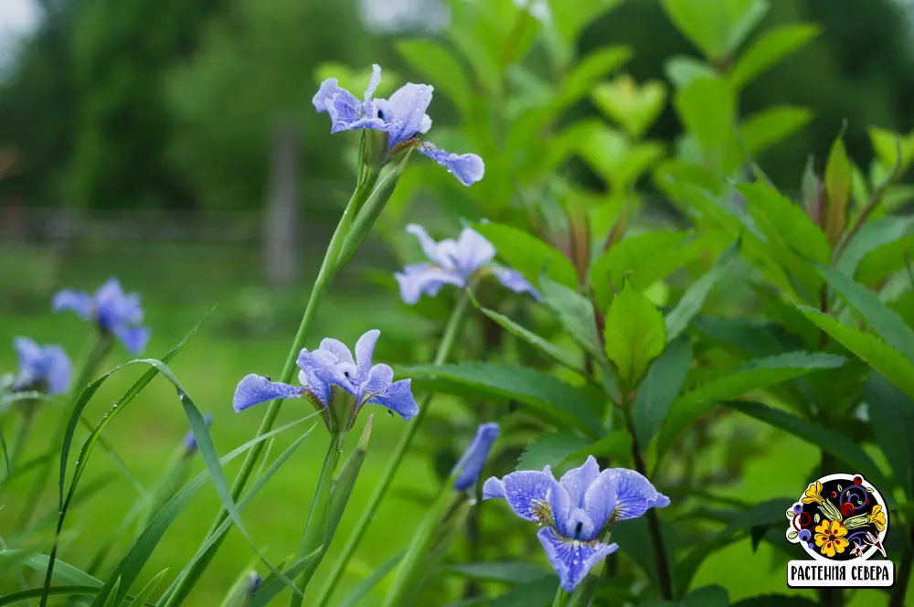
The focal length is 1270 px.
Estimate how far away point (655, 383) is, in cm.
60.5
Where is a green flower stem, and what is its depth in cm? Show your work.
Location: (62, 427)
Endpoints: (20, 529), (104, 334)
Span in pixels = √((104 − 20)² + (529 − 334)²) = 212 px
Real span ≈ 12.0 cm
Distance from the camera = focal length × real span / span in pixels = 1270 × 12.0 / 212 = 71.9 cm
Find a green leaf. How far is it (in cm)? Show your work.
Location: (517, 389)
Endpoints: (402, 369), (601, 408)
Span in pixels = √((601 − 402)² + (408 − 369)²) = 203 px
Real span ≈ 9.6 cm
Distance from the camera = focal length × real span / span in pixels = 1270 × 9.6 / 203 = 60.1 cm
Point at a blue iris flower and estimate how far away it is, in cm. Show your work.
Location: (576, 510)
Endpoints: (483, 497), (669, 503)
Span in pixels = √((669 − 483)² + (503 − 497)²) = 186 px
Real span ≈ 7.3 cm
Distance from the camera = focal length × real span / span in pixels = 1270 × 7.3 / 186 = 49.8 cm
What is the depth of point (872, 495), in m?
0.605
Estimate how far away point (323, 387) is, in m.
0.520
